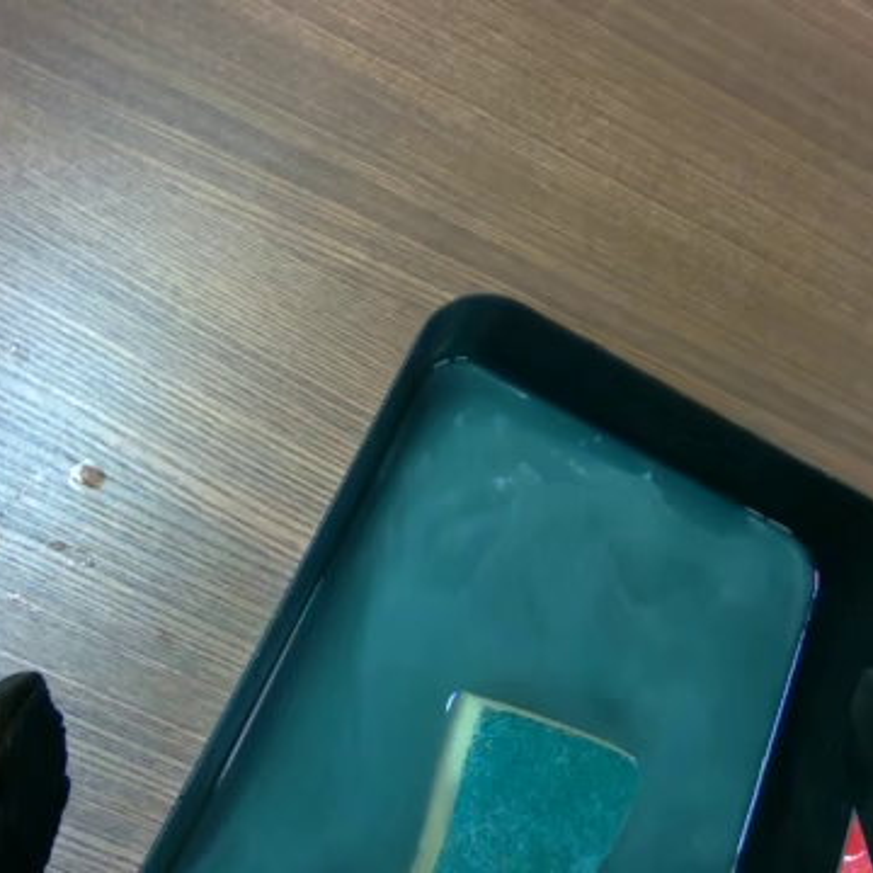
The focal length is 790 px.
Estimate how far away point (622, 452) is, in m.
0.29
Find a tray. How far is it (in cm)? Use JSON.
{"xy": [488, 335], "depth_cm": 27.0}
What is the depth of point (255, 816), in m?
0.23
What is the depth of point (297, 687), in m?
0.25
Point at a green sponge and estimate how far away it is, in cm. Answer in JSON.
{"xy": [537, 784], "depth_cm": 23.0}
